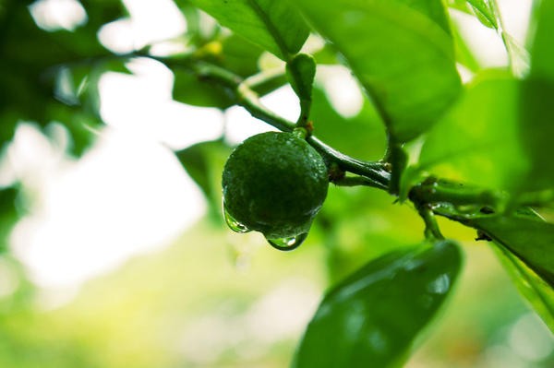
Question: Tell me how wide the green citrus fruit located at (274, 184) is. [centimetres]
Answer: Best guess: 2.1 centimetres.

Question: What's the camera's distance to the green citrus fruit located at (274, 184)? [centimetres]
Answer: It's 17.5 centimetres away.

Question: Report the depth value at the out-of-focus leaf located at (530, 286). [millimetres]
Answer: Depth: 195 millimetres.

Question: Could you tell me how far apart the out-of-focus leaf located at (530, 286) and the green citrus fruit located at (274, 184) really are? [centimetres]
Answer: Close to 6.1 centimetres.

